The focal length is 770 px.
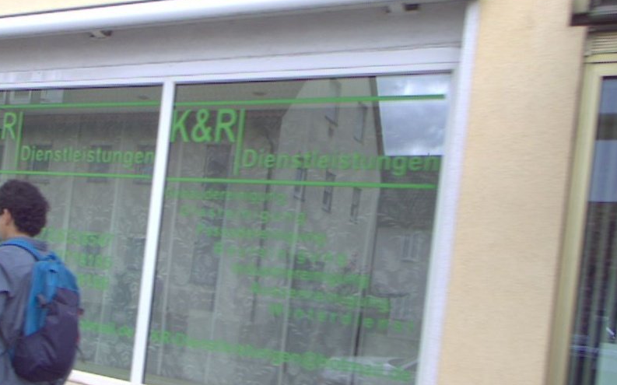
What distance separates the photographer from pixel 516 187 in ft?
13.2

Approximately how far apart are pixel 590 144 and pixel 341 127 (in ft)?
6.02

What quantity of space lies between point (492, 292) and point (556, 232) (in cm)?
40

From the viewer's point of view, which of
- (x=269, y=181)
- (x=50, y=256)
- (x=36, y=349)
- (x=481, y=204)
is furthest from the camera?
(x=269, y=181)

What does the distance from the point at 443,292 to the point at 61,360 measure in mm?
2034

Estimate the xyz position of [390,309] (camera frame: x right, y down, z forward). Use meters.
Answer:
(0.44, 0.61, 4.24)

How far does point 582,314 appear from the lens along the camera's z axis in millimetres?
3915

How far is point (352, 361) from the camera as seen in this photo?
509 centimetres

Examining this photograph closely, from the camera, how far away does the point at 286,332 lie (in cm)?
530

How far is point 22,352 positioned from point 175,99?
236cm

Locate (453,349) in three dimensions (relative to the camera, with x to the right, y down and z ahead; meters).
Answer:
(0.72, 0.76, 3.95)

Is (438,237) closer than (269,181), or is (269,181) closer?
(269,181)

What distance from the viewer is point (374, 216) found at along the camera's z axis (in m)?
5.18

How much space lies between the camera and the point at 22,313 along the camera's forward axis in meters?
2.92

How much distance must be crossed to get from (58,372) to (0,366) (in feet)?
0.76

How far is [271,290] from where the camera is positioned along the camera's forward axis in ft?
15.6

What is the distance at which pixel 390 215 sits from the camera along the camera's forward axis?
514cm

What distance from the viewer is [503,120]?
409cm

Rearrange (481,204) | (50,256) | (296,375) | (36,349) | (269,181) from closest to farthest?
1. (36,349)
2. (50,256)
3. (481,204)
4. (269,181)
5. (296,375)

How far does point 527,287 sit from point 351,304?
93cm

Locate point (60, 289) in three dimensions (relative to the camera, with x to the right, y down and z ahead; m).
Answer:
(-0.99, 0.37, 2.97)

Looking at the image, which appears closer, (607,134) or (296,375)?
(607,134)

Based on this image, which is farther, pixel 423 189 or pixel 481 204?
pixel 423 189
